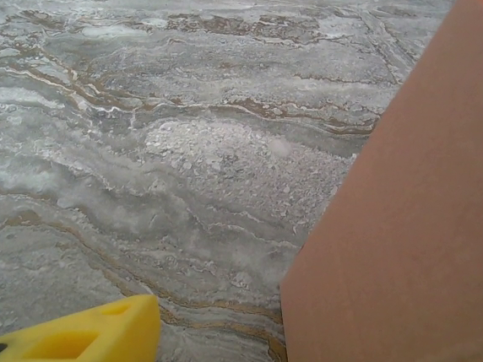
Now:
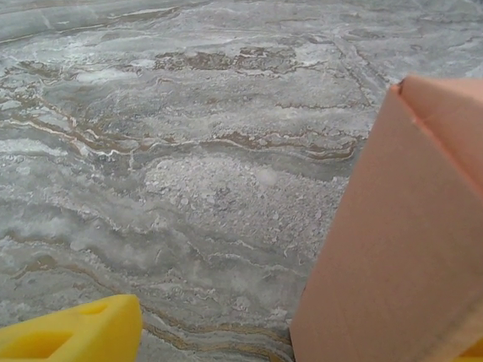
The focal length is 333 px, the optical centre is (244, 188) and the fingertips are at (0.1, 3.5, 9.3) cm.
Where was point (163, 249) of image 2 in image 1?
[159, 214]
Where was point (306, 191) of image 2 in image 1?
[321, 166]
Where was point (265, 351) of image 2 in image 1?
[264, 334]
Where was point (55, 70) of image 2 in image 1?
[60, 22]
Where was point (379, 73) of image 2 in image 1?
[408, 52]
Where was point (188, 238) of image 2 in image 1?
[188, 204]
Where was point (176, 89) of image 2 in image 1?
[187, 50]
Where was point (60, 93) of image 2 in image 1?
[63, 45]
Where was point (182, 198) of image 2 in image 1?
[185, 162]
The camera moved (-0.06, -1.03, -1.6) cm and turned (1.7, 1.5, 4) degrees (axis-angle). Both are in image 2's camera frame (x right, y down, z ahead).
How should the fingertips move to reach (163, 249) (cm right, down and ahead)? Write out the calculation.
In image 1: (159, 214)
Lens distortion: small
Without the rotation = (159, 214) rotated by (-1.7, -1.5, -4) degrees = (152, 230)
Disparity in y = 230 - 249 = -19 px
Pixels from centre = 230 - 188 = 42 px
Depth = (focal length · move down - pixels from centre · move ahead) / disparity = (333 · (-1.03) - 42 · (-1.6)) / (-19) = (-342.99 - (-67.2)) / (-19) = -275.79 / (-19) = 14.5 cm
Right of the camera = (x - centre x) · depth / focal length = (163 - 244) · 14.5 / 333 = -3.5 cm
Down from the camera = (y - centre y) · depth / focal length = (249 - 188) · 14.5 / 333 = 2.7 cm
Offset = (right, down, depth) - fingertips = (-3.5, 2.7, 14.5) - (0.1, 3.5, 9.3) = (-3.6, -0.8, 5.2) cm
If I closed now, would that point be between the fingertips? no
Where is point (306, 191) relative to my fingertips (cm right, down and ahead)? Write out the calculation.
In image 1: (321, 166)
Lens distortion: small
Without the rotation = (321, 166) rotated by (-1.7, -1.5, -4) degrees = (310, 171)
Disparity in y = 171 - 191 = -20 px
Pixels from centre = 171 - 188 = -17 px
Depth = (focal length · move down - pixels from centre · move ahead) / disparity = (333 · (-1.03) - (-17) · (-1.6)) / (-20) = (-342.99 - 27.2) / (-20) = -370.19 / (-20) = 18.5 cm
Right of the camera = (x - centre x) · depth / focal length = (306 - 244) · 18.5 / 333 = 3.4 cm
Down from the camera = (y - centre y) · depth / focal length = (191 - 188) · 18.5 / 333 = 0.2 cm
Offset = (right, down, depth) - fingertips = (3.4, 0.2, 18.5) - (0.1, 3.5, 9.3) = (3.3, -3.3, 9.2) cm
If I closed now, would that point be between the fingertips? no
